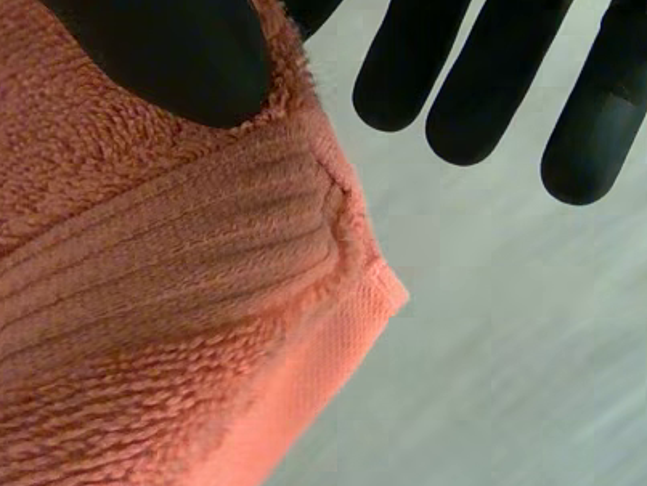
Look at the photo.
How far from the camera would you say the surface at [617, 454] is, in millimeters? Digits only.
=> 569
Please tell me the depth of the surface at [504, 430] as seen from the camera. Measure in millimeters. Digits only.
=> 569
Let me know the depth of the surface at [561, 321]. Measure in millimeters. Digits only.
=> 556
